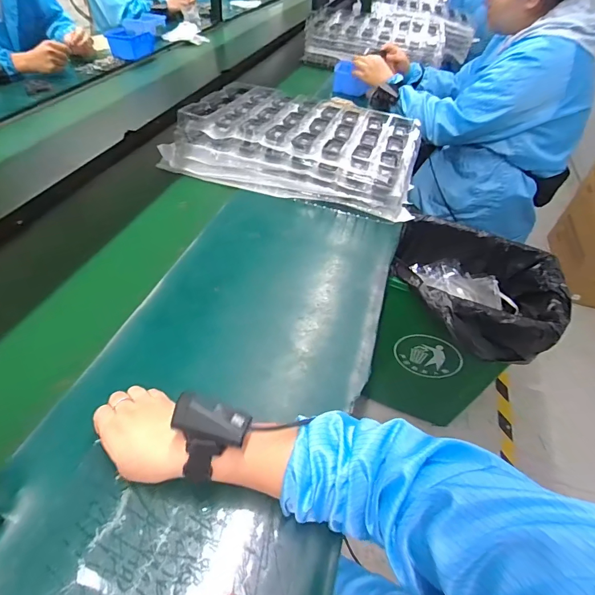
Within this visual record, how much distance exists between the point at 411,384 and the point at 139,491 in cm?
89.6

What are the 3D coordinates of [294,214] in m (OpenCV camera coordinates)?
(-0.006, -0.169, 0.773)

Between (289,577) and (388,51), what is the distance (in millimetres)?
1409

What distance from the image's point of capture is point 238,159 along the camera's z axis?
80.4 centimetres

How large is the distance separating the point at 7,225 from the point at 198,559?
0.635 metres

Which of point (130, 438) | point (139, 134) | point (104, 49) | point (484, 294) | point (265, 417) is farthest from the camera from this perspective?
point (104, 49)

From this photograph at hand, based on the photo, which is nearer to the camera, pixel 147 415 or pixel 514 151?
pixel 147 415

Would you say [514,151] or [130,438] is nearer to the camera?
[130,438]

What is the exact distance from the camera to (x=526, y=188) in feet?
3.773

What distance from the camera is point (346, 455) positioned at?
13.83 inches

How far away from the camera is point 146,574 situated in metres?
0.341

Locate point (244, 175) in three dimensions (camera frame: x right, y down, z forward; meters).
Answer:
(-0.114, -0.260, 0.812)

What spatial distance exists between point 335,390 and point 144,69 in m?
1.461

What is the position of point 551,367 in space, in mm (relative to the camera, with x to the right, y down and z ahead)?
(851, 234, 1274)

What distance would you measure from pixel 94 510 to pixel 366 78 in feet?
4.076

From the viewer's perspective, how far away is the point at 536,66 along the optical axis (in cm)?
92.3

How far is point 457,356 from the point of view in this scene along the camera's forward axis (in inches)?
36.82

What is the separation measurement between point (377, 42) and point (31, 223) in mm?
1267

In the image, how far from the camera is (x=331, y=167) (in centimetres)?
77.3

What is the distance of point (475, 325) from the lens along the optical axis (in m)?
0.822

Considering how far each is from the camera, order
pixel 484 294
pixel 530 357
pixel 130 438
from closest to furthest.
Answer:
pixel 130 438
pixel 530 357
pixel 484 294

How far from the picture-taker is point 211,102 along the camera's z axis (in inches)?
34.81

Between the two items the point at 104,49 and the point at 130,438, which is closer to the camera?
the point at 130,438
